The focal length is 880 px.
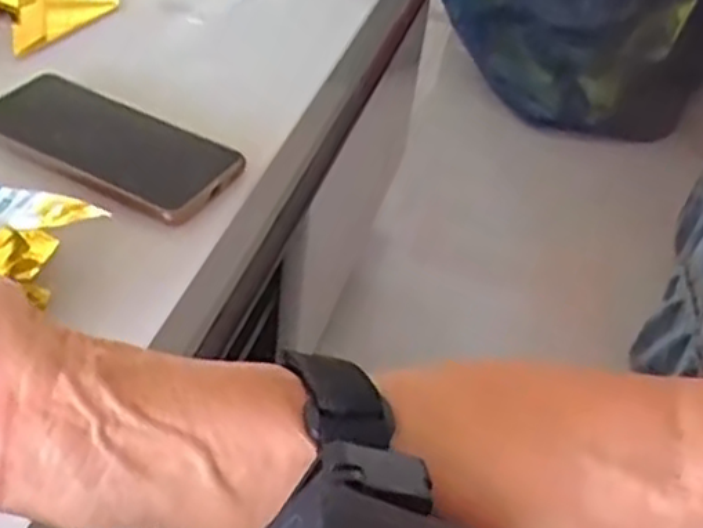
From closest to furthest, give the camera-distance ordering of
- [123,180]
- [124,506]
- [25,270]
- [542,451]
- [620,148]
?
[124,506]
[542,451]
[25,270]
[123,180]
[620,148]

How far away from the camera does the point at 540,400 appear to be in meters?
0.29

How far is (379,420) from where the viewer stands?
10.69 inches

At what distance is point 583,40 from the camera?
5.994ft

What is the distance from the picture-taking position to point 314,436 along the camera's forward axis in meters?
0.26

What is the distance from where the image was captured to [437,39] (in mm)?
1764

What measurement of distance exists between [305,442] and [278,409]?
0.01m

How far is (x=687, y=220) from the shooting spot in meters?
1.26

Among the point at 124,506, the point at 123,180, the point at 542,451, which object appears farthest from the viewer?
the point at 123,180

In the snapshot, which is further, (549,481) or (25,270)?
(25,270)

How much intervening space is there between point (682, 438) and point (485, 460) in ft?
0.24

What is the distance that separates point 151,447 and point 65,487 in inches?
1.03

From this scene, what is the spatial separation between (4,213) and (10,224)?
1.0 centimetres

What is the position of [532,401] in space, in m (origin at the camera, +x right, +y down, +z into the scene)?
(0.060, 0.045, 0.291)

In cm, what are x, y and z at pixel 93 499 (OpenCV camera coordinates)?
(-7.5, 6.9, 25.3)

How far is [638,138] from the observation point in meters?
1.71

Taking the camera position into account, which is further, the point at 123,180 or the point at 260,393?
the point at 123,180

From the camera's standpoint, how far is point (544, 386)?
298 mm

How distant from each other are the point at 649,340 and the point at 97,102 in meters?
0.74

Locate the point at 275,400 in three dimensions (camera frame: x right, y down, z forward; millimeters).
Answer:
(-24, 43, 274)

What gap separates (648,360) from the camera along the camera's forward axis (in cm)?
106.0

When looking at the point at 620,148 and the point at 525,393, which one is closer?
the point at 525,393

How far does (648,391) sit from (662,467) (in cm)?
3.2
